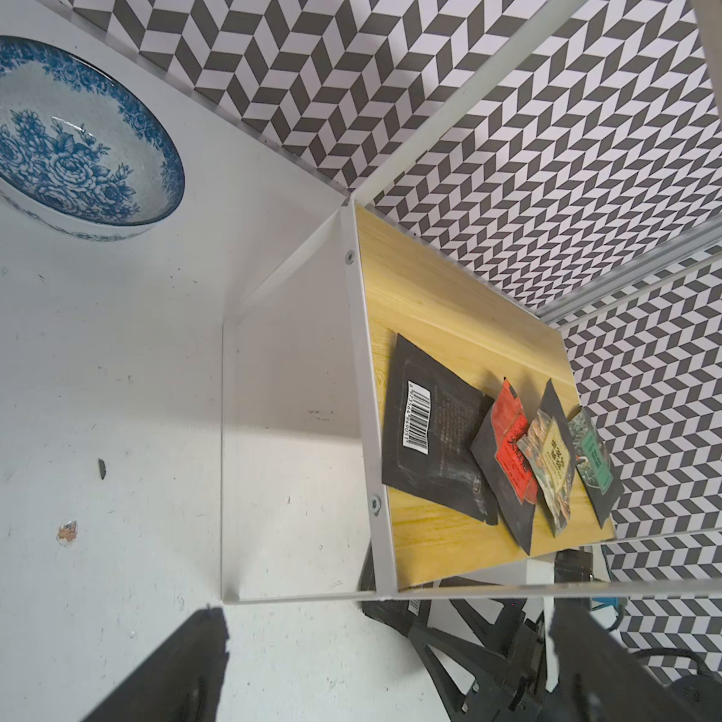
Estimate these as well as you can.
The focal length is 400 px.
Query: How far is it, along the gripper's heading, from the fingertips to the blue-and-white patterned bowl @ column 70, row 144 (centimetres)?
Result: Looks like 25.3 centimetres.
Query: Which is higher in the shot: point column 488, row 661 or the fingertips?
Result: In the shot, the fingertips appear higher than point column 488, row 661.
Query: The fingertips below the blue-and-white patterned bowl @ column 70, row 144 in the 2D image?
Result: Yes.
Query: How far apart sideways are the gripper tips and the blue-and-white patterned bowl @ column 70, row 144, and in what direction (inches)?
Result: 7.9 inches to the left, more or less.
